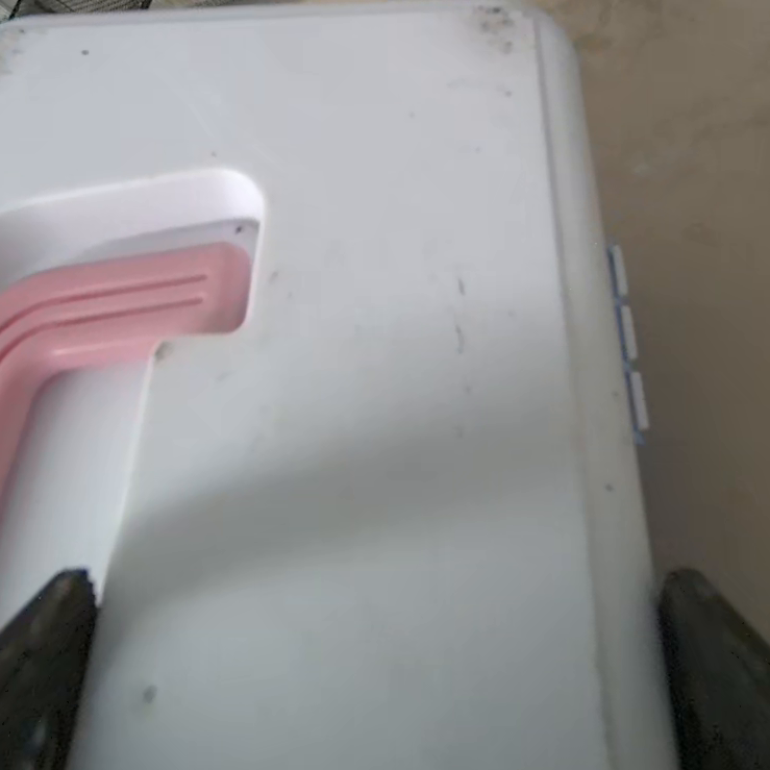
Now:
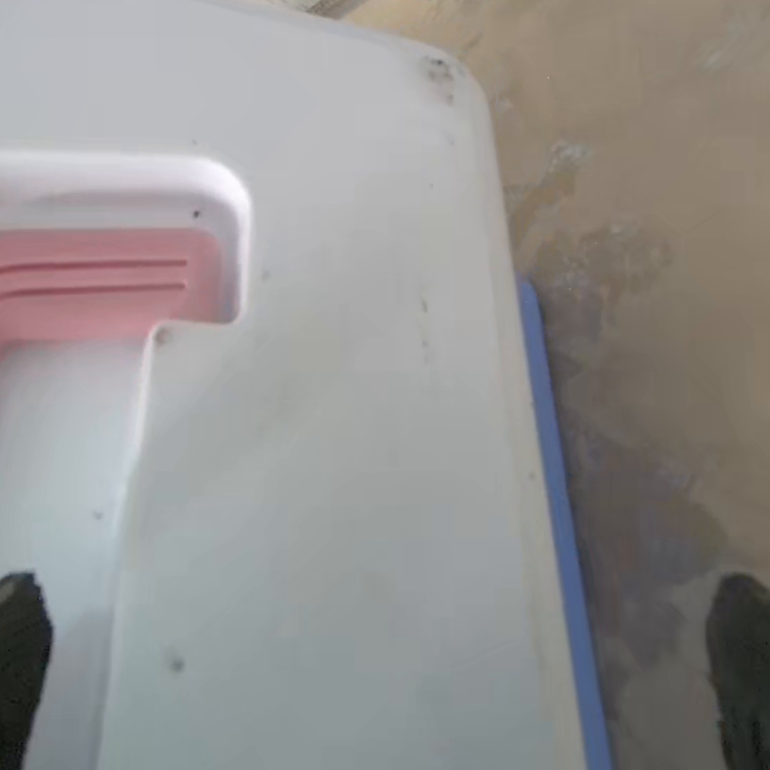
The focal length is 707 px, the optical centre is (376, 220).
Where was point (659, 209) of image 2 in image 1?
hidden
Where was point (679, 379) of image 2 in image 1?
hidden
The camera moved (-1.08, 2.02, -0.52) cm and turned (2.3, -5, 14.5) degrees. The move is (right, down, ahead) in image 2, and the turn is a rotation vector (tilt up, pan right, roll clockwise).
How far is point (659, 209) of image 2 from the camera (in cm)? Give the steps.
In image 1: hidden, so can't triangulate
Depth by eye ≈ 24.2 cm
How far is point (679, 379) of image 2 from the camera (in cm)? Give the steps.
In image 1: hidden, so can't triangulate
Depth by eye ≈ 21.9 cm
